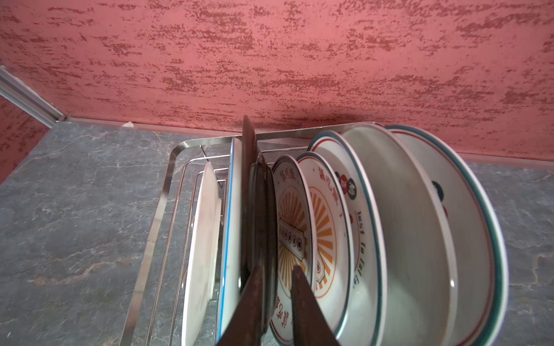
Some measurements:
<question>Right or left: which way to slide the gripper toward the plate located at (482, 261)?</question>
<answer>right</answer>
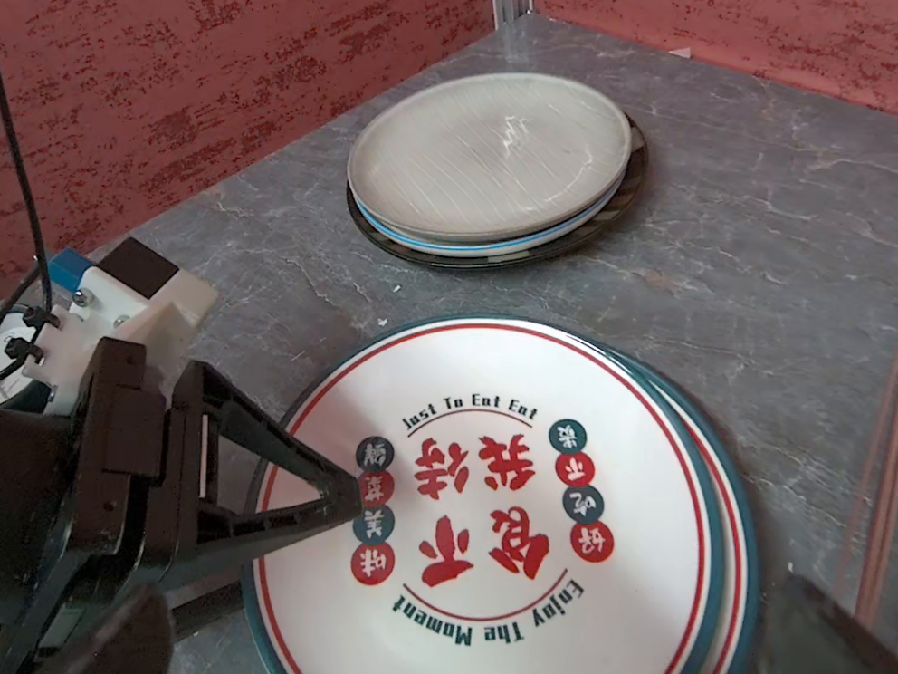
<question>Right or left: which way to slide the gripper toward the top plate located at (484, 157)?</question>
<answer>right</answer>
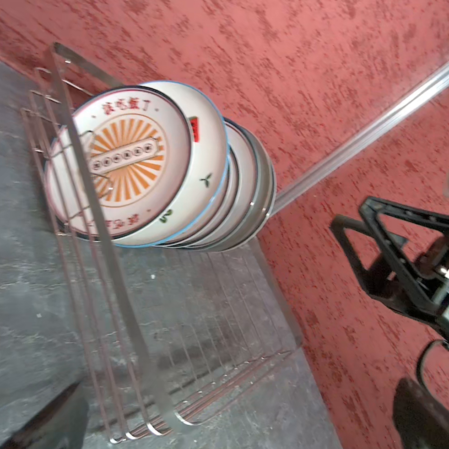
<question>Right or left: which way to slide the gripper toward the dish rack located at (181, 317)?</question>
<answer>left</answer>
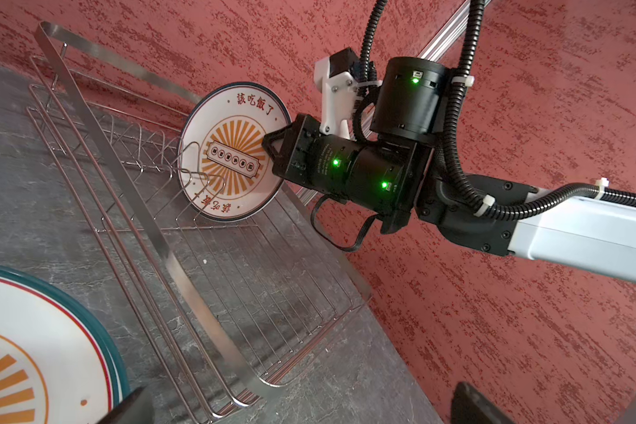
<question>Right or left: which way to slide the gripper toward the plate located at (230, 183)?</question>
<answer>left</answer>
